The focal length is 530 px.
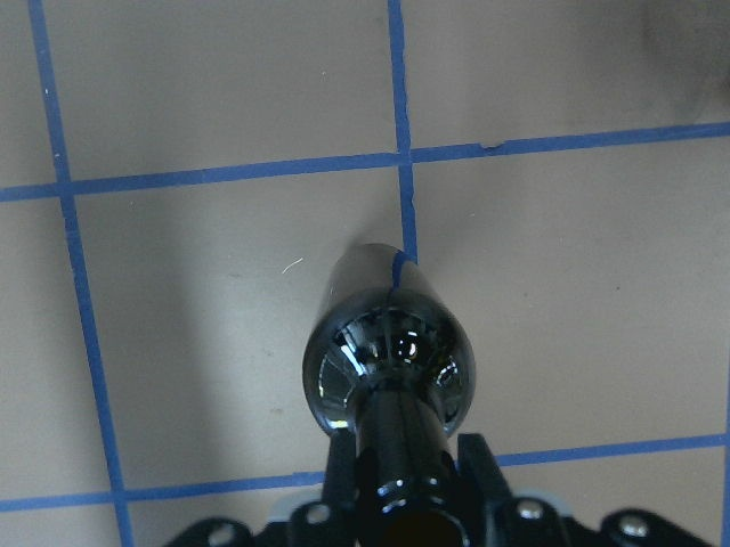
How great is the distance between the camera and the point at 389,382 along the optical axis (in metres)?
0.184

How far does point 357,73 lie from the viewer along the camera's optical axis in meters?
0.363

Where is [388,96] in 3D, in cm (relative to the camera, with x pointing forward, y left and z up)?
(36.6, -1.1, 12.1)

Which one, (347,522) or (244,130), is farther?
(244,130)

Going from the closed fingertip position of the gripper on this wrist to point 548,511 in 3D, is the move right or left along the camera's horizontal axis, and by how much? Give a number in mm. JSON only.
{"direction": "right", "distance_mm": 27}

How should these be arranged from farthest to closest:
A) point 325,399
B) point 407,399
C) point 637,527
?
1. point 325,399
2. point 407,399
3. point 637,527

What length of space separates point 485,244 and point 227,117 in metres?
0.204

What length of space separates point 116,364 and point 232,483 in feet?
0.421

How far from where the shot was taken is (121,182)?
1.223 ft

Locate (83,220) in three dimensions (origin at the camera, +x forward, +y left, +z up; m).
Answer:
(0.377, 0.206, 0.036)

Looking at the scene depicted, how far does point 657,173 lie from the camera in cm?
37.9

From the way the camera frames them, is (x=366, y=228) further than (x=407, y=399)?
Yes

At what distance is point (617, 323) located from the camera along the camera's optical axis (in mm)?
397

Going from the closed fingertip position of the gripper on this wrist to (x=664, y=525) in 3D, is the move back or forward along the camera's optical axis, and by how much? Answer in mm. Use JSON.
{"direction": "back", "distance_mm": 55}

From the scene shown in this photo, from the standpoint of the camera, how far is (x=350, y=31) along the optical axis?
1.176ft

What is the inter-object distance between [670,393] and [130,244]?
42.2 centimetres

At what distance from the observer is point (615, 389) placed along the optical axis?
406mm

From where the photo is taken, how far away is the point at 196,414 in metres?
0.403

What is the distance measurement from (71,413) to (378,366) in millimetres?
321

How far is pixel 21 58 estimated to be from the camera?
14.06 inches

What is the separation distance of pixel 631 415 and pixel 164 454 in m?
0.364

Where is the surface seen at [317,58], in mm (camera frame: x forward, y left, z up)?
(361, 37, 145)

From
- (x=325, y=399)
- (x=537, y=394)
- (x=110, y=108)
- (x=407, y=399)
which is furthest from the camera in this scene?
(x=537, y=394)

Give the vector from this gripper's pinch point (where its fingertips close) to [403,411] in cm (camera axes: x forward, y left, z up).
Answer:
(0.3, 0.1, 1.6)

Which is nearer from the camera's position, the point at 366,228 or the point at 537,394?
the point at 366,228

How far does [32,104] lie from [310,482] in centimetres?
34.2

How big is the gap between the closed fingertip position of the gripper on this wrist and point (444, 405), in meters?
0.042
